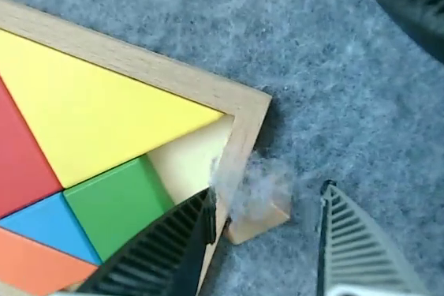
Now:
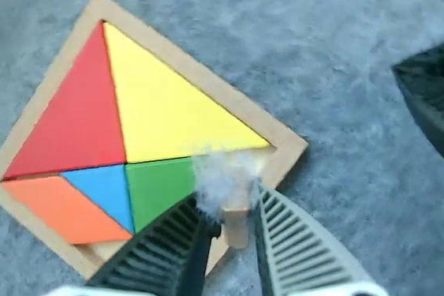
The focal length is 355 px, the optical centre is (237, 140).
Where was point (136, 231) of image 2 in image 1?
[103, 259]
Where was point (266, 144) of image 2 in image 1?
[218, 115]
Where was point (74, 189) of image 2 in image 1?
[17, 236]
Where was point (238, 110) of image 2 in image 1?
[172, 81]
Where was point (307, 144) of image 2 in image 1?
[270, 97]
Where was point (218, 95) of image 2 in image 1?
[141, 71]
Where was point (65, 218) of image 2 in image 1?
[21, 270]
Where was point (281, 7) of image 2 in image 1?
out of view
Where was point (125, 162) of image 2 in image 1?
[62, 189]
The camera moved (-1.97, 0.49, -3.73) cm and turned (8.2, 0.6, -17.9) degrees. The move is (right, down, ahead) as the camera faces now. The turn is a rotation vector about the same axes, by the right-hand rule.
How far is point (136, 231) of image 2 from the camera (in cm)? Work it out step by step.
Same point in image 1: (103, 259)
Lens distortion: small
Corrected for the turn = (103, 259) rotated by (-8.2, -0.6, 17.9) degrees = (52, 267)
Parallax in x = 52 - 136 = -84 px
Pixels from centre = 52 - 237 = -185 px
Depth = (focal length * move right - pixels from centre * move ahead) / parallax = (355 * (-1.97) - (-185) * (-3.73)) / (-84) = (-699.35 - 690.05) / (-84) = -1389.4 / (-84) = 16.5 cm
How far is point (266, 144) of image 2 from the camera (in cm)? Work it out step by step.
Same point in image 1: (218, 115)
Lens distortion: small
Corrected for the turn = (218, 115) rotated by (-8.2, -0.6, 17.9) degrees = (215, 160)
Parallax in x = 215 - 266 = -51 px
Pixels from centre = 215 - 237 = -22 px
Depth = (focal length * move right - pixels from centre * move ahead) / parallax = (355 * (-1.97) - (-22) * (-3.73)) / (-51) = (-699.35 - 82.06) / (-51) = -781.41 / (-51) = 15.3 cm
